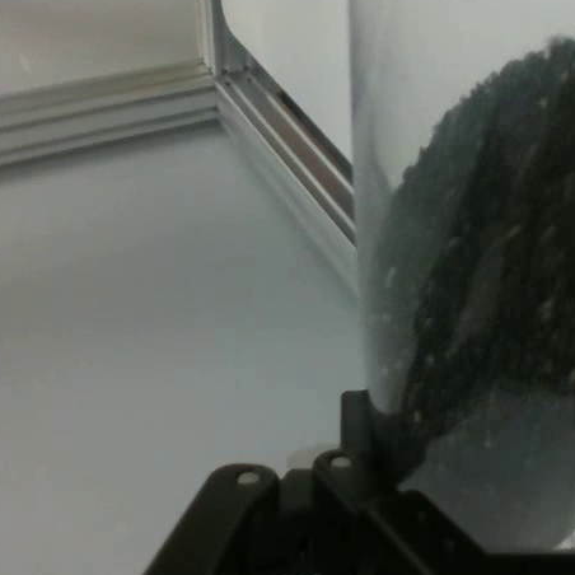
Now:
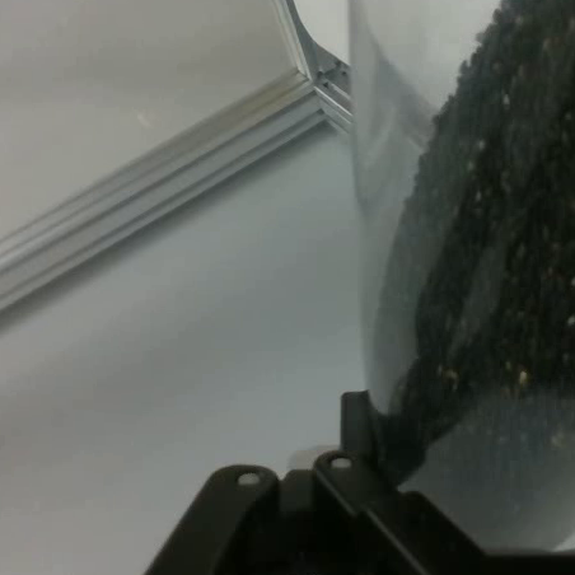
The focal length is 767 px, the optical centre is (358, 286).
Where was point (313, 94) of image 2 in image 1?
[212, 89]
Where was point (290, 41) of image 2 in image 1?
[203, 29]
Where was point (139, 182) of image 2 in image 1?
[1, 119]
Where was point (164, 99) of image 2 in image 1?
[53, 49]
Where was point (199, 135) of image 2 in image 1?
[81, 91]
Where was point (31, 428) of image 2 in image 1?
out of view
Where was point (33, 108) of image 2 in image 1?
out of view
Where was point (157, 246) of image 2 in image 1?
[1, 190]
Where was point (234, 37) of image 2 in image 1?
[145, 13]
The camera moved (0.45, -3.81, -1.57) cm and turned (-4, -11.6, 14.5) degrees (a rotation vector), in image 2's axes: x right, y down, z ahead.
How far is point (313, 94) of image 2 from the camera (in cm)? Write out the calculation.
Same point in image 1: (212, 89)
Lens distortion: small
Without the rotation = (212, 89) rotated by (4, 11.6, -14.5) degrees = (315, 60)
Parallax in y = 60 − 94 = -34 px
Pixels from centre = 60 − 286 = -226 px
Depth = (focal length × move down − pixels from centre × move ahead) / parallax = (767 × (-3.81) − (-226) × (-1.57)) / (-34) = (-2922.27 − 354.82) / (-34) = -3277.09 / (-34) = 96.4 cm
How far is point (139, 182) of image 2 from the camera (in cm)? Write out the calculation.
Same point in image 1: (1, 119)
Lens distortion: small
Without the rotation = (1, 119) rotated by (4, 11.6, -14.5) degrees = (137, 148)
Parallax in y = 148 − 182 = -34 px
Pixels from centre = 148 − 286 = -138 px
Depth = (focal length × move down − pixels from centre × move ahead) / parallax = (767 × (-3.81) − (-138) × (-1.57)) / (-34) = (-2922.27 − 216.66) / (-34) = -3138.93 / (-34) = 92.3 cm
